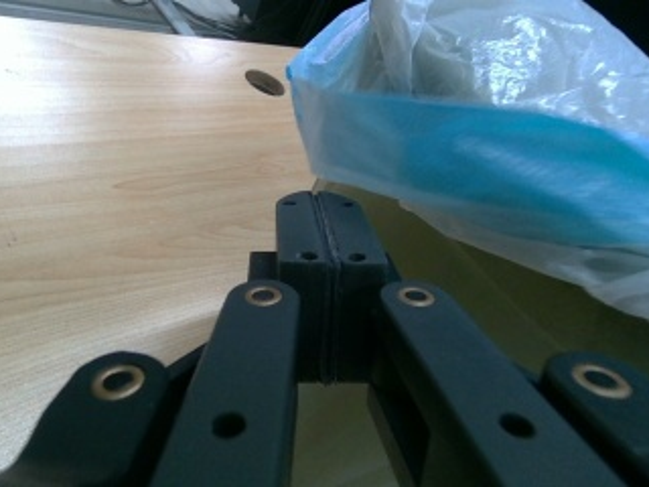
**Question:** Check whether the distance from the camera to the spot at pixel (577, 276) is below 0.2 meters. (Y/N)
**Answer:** Y

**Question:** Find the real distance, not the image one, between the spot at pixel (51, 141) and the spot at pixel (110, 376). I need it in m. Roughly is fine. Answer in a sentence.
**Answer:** As the crow flies, the spot at pixel (51, 141) to the spot at pixel (110, 376) is 0.29 meters.

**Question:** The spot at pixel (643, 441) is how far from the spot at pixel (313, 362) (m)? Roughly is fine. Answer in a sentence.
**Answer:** As the crow flies, the spot at pixel (313, 362) to the spot at pixel (643, 441) is 0.05 meters.

